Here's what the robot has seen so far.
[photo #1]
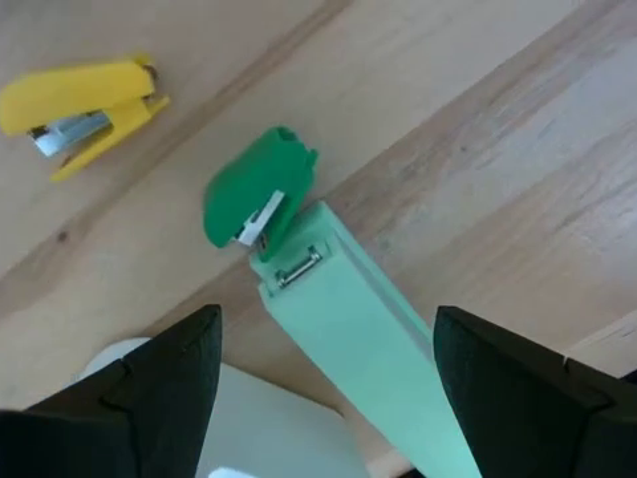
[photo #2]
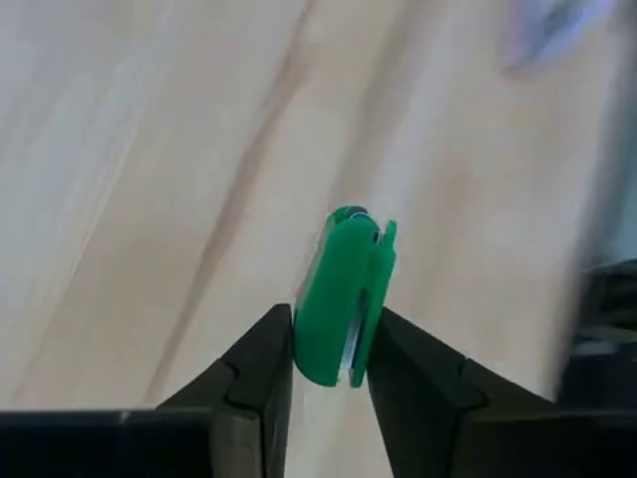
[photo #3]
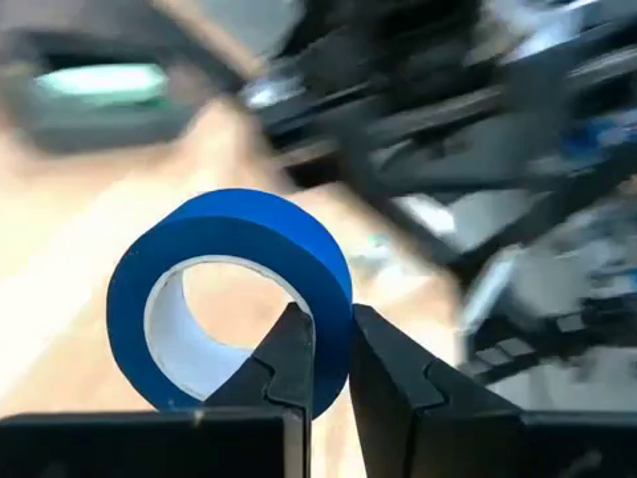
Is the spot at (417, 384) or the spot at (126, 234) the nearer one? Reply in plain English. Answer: Of the two, the spot at (417, 384) and the spot at (126, 234), the one nearest the camera is the spot at (417, 384).
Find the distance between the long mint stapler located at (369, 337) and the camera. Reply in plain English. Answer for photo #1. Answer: The long mint stapler located at (369, 337) is at a depth of 5.0 inches.
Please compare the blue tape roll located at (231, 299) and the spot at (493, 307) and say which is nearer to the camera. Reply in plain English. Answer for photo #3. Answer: When the blue tape roll located at (231, 299) and the spot at (493, 307) are compared by distance to the camera, the closer is the blue tape roll located at (231, 299).
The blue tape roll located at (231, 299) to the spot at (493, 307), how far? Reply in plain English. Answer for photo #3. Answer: The blue tape roll located at (231, 299) and the spot at (493, 307) are 19.9 inches apart.
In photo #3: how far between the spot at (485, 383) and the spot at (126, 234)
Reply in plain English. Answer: The vector from the spot at (485, 383) to the spot at (126, 234) has a length of 28.1 inches.
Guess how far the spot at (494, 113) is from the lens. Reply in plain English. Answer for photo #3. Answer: The distance between the lens and the spot at (494, 113) is 7.8 inches.
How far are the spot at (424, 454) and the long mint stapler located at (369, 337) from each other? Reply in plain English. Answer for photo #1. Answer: The distance from the spot at (424, 454) to the long mint stapler located at (369, 337) is 2.0 inches.
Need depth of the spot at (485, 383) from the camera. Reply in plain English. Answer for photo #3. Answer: The spot at (485, 383) has a depth from the camera of 32.3 inches.
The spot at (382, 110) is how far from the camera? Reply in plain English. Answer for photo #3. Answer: From where the picture was taken, the spot at (382, 110) is about 8.4 inches away.
